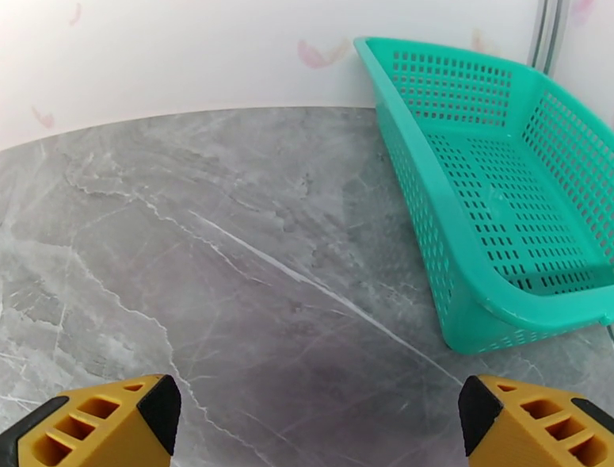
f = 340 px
1. Say the depth of the spot at (235, 132). A rough figure will do.
372 mm
2. Tell me how far it is between the spot at (113, 407) and the spot at (235, 132). A rough figure will do.
346 mm
3. closest to cam between the spot at (155, 85) and the spot at (113, 407)?
the spot at (113, 407)
4. What's the range from the camera to the spot at (55, 135)? A rough figure will do.
418 mm
